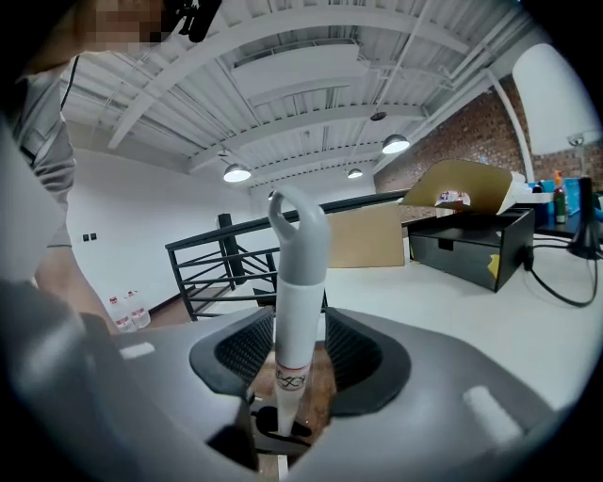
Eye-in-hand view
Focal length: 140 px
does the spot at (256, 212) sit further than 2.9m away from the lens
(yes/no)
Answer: Yes.
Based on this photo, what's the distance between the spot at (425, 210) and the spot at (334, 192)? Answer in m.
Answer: Approximately 3.81m.
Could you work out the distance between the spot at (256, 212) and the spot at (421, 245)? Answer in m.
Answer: Approximately 6.68m.
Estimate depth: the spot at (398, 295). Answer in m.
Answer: Approximately 0.18m.
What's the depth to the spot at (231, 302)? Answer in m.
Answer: Approximately 1.83m.
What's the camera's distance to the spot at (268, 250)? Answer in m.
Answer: Approximately 1.03m.
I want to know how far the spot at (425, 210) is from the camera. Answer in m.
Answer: Approximately 3.15m.
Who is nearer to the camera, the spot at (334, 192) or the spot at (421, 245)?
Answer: The spot at (421, 245).
